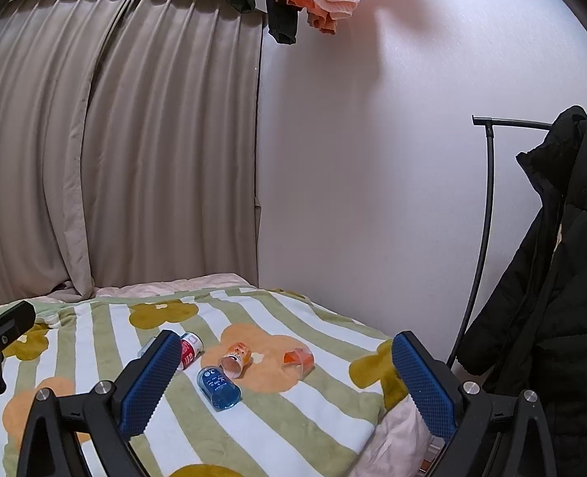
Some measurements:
the spot at pixel [361, 224] camera distance (centimeters)	90
depth at the spot at pixel [469, 337] (centimeters)	46
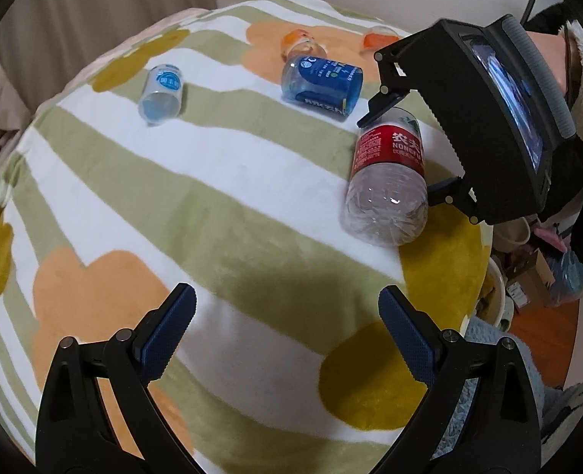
the spot at pixel [393, 127] camera distance (centimeters)	17
depth at the spot at pixel [292, 87] (centimeters)	23
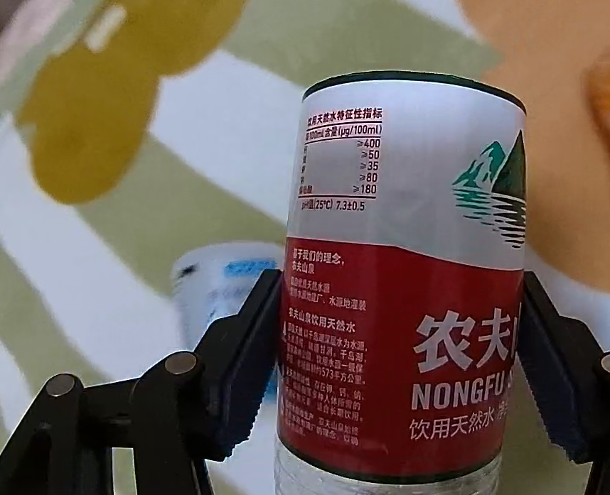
the spot at pixel [436, 240] camera distance (centimeters)	8
depth at the spot at pixel [215, 56] (centimeters)	24
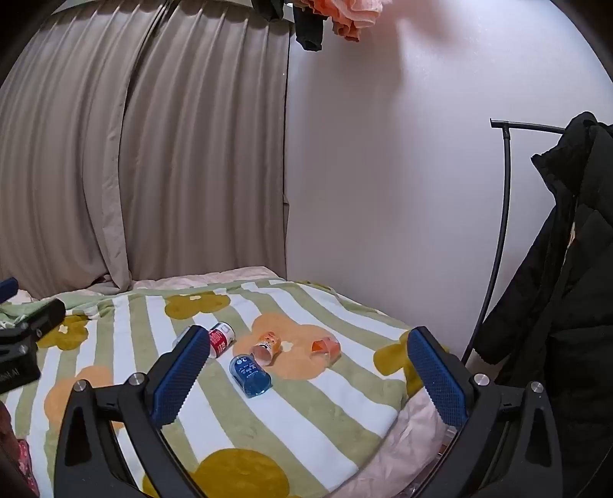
the spot at pixel [152, 318] camera distance (centimeters)	60
depth at the spot at pixel [213, 427] (centimeters)	30
